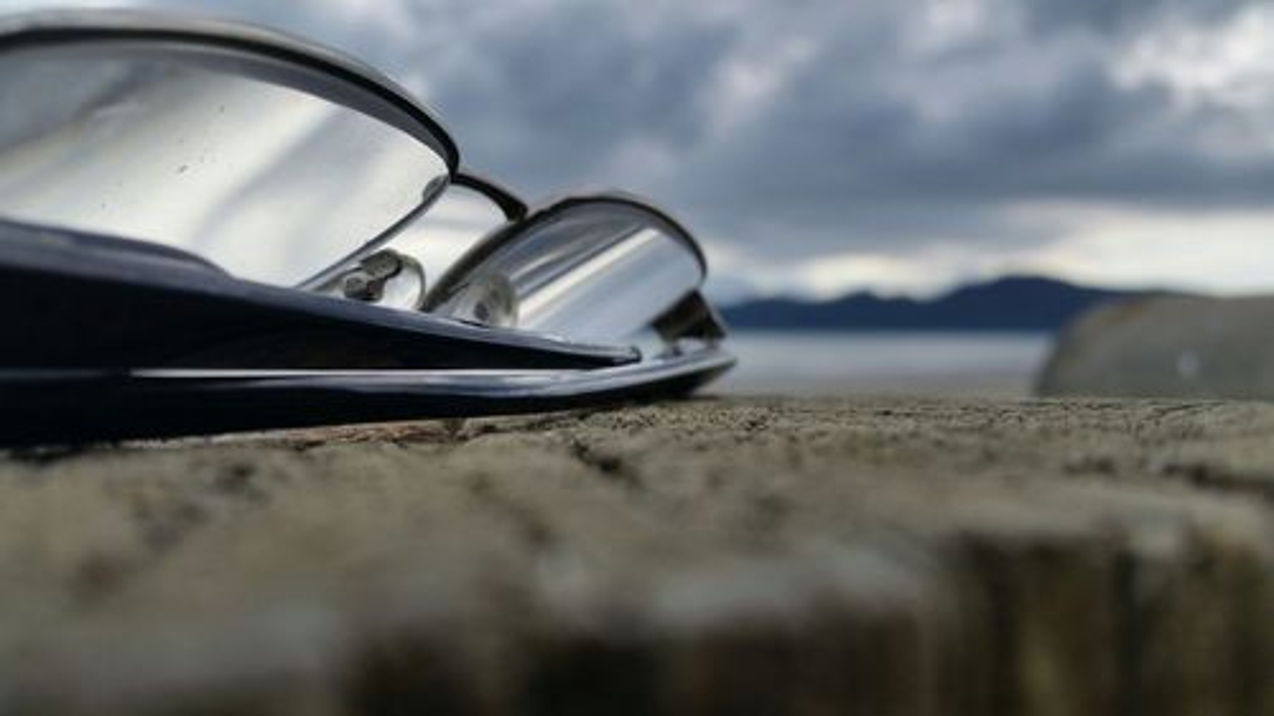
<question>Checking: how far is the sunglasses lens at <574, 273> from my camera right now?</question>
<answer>Approx. 332 mm</answer>
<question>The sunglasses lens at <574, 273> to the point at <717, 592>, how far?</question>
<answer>Approx. 167 mm</answer>
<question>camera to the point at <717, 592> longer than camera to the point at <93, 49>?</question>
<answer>No</answer>
